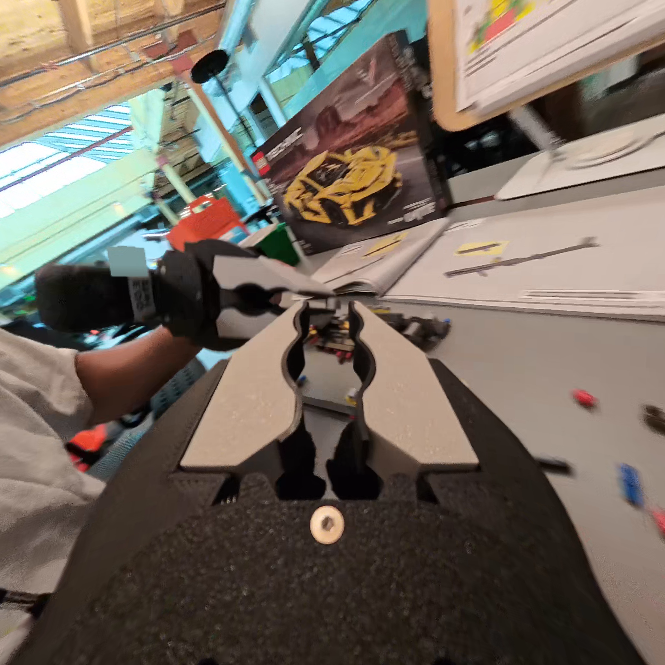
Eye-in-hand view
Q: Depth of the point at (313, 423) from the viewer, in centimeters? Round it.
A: 27 cm.
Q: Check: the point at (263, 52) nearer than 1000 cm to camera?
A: Yep.
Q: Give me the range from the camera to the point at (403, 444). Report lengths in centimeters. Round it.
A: Approximately 7 cm.
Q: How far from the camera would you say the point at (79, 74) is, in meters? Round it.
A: Looks like 3.66 m.
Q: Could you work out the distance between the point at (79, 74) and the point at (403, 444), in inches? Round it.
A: Somewhere around 236 in.
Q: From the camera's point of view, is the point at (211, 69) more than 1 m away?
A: Yep.
